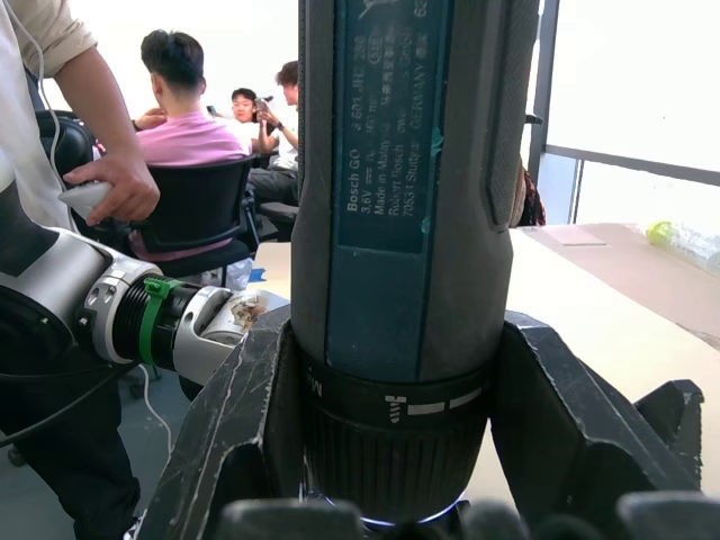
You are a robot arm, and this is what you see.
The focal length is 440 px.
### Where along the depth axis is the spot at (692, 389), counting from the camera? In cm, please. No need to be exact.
8 centimeters

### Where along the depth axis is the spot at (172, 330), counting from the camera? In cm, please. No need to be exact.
25 centimeters

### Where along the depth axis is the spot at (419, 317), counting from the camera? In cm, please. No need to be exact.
7 centimeters

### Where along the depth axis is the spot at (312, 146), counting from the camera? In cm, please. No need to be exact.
6 centimeters

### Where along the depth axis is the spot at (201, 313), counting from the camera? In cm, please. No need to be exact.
25 centimeters

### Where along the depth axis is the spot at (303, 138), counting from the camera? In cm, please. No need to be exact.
7 centimeters

